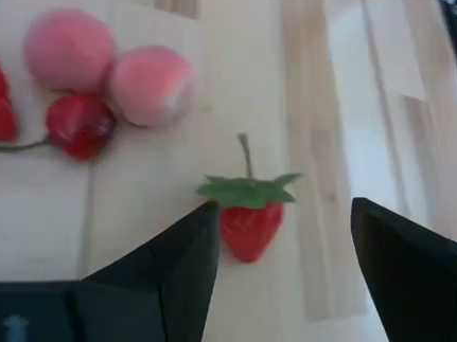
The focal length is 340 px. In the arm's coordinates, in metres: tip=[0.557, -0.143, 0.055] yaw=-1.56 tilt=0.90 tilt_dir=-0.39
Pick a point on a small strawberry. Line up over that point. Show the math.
Small strawberry: pixel (251, 223)
Spot straight below the gripper: (244, 234)
Error right in the picture ≈ 0.002 m
Error up in the picture ≈ 0.004 m
Picture right, in the arm's axes = (cos(yaw), sin(yaw)) = (cos(-1.56), sin(-1.56)) = (0.011, -1.000)
Picture up, in the arm's axes = (-sin(yaw), cos(yaw)) = (1.000, 0.011)
Move = error right * picture right + error up * picture up = 0.002 * (0.011, -1.000) + 0.004 * (1.000, 0.011) = (0.004, -0.002) m
New position = tip + move = (0.557, -0.143) + (0.004, -0.002) = (0.561, -0.145) m
Distance to move = sqrt(0.004^2 + (-0.002)^2) = 0.004 m
Lined up to begin with (within 0.02 m)? 0.004 < 0.02, so yes
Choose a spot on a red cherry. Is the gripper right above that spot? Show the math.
Red cherry: pixel (80, 125)
Spot straight below the gripper: (244, 234)
Error right in the picture ≈ -0.066 m
Error up in the picture ≈ 0.033 m
Picture right, in the arm's axes = (cos(yaw), sin(yaw)) = (cos(-1.56), sin(-1.56)) = (0.011, -1.000)
Picture up, in the arm's axes = (-sin(yaw), cos(yaw)) = (1.000, 0.011)
Move = error right * picture right + error up * picture up = -0.066 * (0.011, -1.000) + 0.033 * (1.000, 0.011) = (0.032, 0.066) m
New position = tip + move = (0.557, -0.143) + (0.032, 0.066) = (0.589, -0.077) m
Distance to move = sqrt(0.032^2 + 0.066^2) = 0.073 m
Lined up (within 0.02 m)? 0.073 >= 0.02, so no
